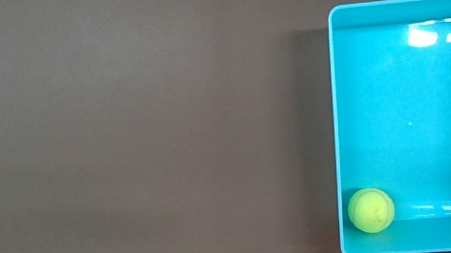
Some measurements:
To grasp the yellow-green tennis ball, the gripper must open about 6.5 cm.
The image puts the yellow-green tennis ball at a depth of 52.7 cm.
Taking depth into account, the yellow-green tennis ball at pixel 371,204 and the blue bin at pixel 434,73 are 21.5 cm apart.
